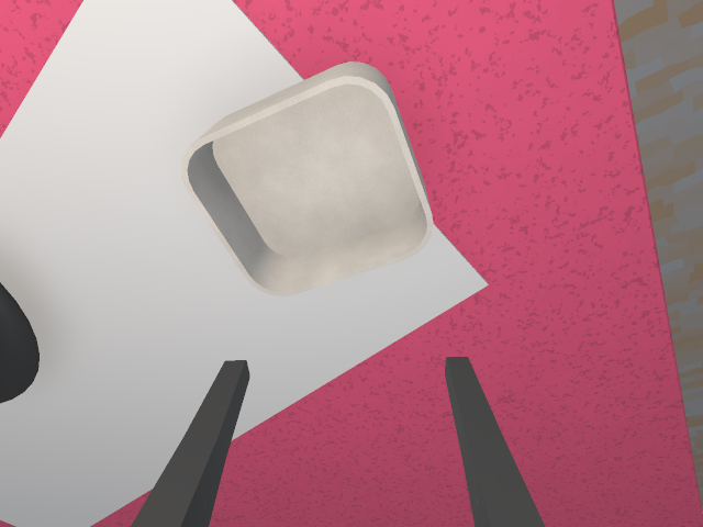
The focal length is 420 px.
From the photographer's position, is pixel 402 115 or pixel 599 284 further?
pixel 599 284

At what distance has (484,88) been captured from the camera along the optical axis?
0.228 meters

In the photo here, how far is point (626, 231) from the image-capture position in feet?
0.888

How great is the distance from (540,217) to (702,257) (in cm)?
126.7

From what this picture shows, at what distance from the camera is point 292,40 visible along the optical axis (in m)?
0.220

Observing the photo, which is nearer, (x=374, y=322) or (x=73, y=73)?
(x=73, y=73)

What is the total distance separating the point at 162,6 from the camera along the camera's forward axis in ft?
0.696

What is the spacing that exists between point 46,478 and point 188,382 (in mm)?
258

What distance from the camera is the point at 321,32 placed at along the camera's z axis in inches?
8.54

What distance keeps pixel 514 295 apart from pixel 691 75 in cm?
100.4

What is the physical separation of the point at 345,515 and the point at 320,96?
46.0 cm

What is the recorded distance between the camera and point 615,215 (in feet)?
0.870

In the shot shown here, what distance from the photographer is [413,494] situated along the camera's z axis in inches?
17.90

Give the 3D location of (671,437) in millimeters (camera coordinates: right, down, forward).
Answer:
(289, 157, 381)

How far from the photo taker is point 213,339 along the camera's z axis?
13.34 inches

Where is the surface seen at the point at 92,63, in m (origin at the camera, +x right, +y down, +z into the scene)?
(-0.140, -0.109, 0.229)

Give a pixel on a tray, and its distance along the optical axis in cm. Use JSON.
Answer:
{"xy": [312, 182], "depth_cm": 25.7}

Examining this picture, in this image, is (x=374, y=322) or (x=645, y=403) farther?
(x=645, y=403)
